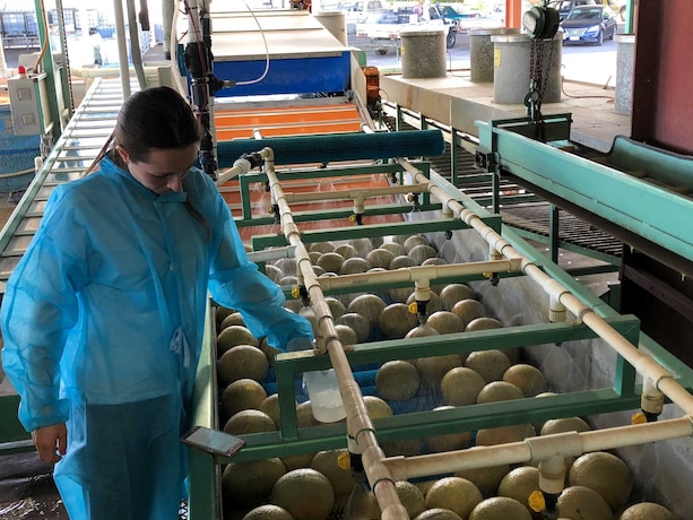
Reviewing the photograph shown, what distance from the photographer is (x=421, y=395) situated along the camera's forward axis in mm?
3580

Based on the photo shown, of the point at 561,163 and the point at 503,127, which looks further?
the point at 503,127

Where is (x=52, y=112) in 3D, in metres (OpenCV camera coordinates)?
(-3.12, -1.57, 8.10)

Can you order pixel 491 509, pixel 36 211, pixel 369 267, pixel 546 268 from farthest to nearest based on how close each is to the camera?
pixel 36 211, pixel 369 267, pixel 546 268, pixel 491 509

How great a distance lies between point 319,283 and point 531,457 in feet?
3.94

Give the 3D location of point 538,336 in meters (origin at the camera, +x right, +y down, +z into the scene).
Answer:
(0.60, 0.24, 2.35)

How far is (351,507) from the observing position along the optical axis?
2700mm

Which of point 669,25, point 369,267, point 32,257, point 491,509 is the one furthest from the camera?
point 369,267

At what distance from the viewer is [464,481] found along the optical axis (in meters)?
2.65

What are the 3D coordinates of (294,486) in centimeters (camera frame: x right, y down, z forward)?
(-18, 80, 268)

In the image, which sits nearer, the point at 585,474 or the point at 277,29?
the point at 585,474

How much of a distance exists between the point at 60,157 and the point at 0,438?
166 inches

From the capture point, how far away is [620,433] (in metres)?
1.61

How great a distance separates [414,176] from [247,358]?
4.74 feet

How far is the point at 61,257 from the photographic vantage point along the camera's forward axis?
208 centimetres

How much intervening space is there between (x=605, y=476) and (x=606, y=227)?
118 centimetres

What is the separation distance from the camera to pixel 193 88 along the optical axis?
11.3 feet

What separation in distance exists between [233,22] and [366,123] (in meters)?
3.12

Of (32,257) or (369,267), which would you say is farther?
(369,267)

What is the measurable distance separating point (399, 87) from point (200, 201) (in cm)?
665

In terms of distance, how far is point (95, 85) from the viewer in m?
9.76

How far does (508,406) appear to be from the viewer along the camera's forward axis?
86.8 inches

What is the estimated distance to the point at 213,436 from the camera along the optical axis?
2137mm
